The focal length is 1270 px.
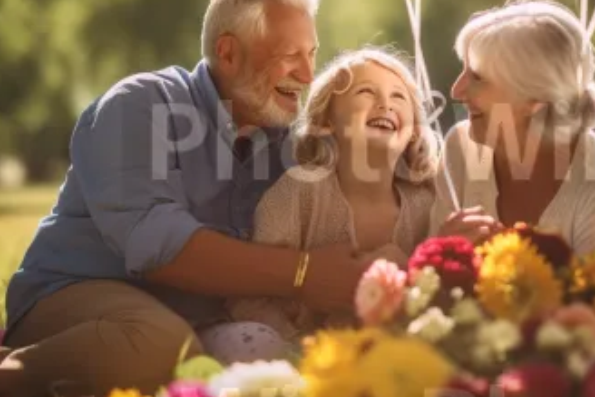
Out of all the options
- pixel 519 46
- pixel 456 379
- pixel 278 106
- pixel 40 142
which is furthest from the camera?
pixel 40 142

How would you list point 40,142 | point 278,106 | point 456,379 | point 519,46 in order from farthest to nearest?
point 40,142 > point 278,106 > point 519,46 > point 456,379

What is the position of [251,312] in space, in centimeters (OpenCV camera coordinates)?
(-15, 36, 407)

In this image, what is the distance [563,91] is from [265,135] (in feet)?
3.82

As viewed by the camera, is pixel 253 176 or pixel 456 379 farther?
pixel 253 176

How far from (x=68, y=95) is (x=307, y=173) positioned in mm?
31662

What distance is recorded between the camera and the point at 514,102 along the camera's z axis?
12.0 feet

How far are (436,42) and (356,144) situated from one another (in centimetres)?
3219

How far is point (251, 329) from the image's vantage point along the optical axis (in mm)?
3891

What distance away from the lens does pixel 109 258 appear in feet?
13.6

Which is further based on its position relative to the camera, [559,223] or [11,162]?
[11,162]

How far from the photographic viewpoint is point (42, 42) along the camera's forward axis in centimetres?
3020

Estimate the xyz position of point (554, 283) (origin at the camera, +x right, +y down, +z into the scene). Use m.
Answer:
(0.61, 0.20, 2.97)

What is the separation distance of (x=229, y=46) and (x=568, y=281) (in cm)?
169

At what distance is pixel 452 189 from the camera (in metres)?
3.98

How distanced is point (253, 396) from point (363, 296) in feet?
1.17

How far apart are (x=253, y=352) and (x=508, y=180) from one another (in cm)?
94

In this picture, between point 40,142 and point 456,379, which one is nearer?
point 456,379

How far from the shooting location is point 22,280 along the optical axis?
13.7 ft

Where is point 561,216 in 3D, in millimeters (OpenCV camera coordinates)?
(767, 54, 3646)

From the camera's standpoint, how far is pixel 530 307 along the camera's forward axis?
294 cm

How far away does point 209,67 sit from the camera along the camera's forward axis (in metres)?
4.37

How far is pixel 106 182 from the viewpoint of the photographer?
3.98m
